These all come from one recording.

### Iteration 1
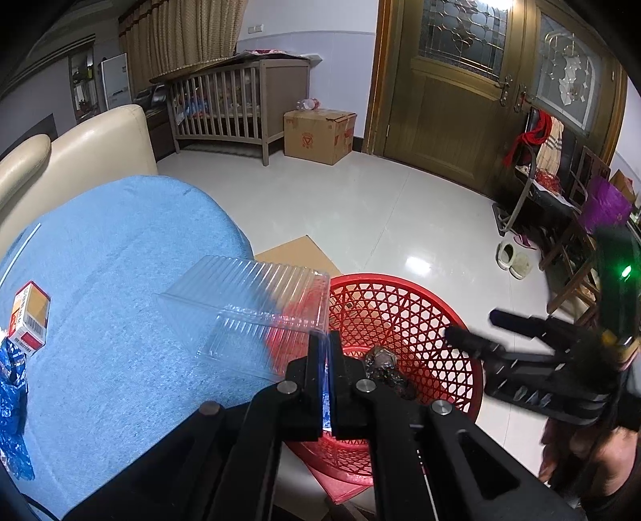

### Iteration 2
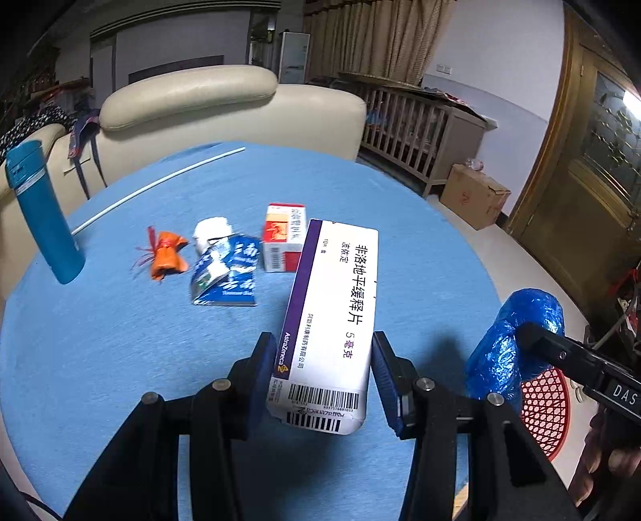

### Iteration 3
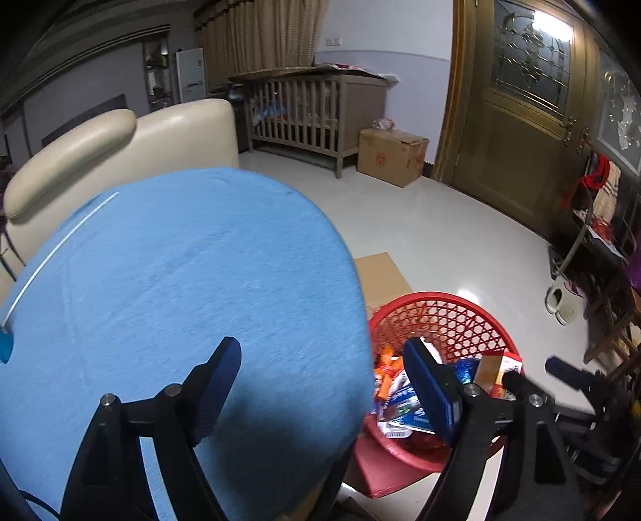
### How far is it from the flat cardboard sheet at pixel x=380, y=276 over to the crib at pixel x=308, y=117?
roughly 175.8 cm

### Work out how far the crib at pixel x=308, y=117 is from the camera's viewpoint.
roughly 169.5 cm

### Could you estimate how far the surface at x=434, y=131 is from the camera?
roughly 170.2 cm

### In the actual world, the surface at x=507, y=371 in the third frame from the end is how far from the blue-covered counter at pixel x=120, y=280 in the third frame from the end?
roughly 35.3 cm

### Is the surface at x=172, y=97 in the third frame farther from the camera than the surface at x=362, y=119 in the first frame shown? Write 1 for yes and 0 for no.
1

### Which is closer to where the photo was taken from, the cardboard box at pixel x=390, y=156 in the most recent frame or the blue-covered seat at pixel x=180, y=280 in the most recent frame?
the blue-covered seat

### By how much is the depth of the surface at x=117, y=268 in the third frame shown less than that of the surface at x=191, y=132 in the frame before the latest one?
24.6 cm

